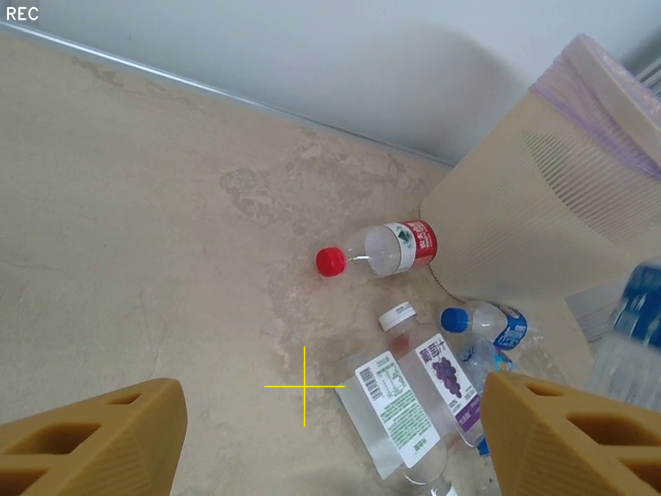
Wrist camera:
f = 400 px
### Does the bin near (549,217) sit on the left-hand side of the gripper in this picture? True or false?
false

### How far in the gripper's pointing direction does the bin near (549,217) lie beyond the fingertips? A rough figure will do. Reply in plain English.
Only counting the approach direction, the bin near (549,217) is forward of the fingertip plane by 349 millimetres.

